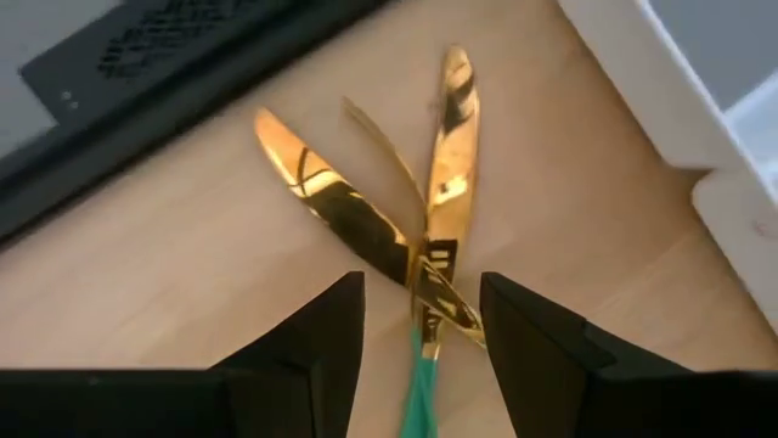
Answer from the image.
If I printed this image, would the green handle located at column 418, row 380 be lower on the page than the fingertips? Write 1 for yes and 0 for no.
1

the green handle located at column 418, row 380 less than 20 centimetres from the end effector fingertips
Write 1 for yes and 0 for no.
1

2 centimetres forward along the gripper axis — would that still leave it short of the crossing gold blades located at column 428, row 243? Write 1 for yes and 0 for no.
1

